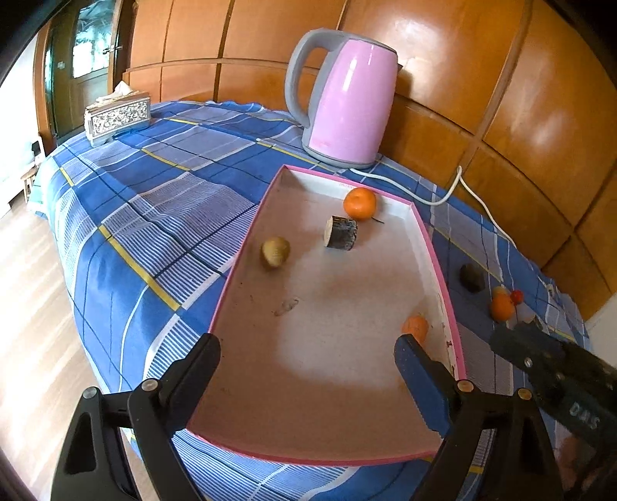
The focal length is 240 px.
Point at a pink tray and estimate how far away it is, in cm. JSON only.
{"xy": [247, 243], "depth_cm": 18.4}
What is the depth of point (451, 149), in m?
0.407
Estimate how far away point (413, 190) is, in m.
0.393
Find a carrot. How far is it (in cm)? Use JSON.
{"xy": [415, 328], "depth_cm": 17.3}
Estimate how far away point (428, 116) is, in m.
0.391
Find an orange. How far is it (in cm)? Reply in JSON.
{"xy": [359, 203], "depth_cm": 25.7}
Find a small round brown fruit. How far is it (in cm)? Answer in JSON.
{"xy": [275, 251], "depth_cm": 19.1}
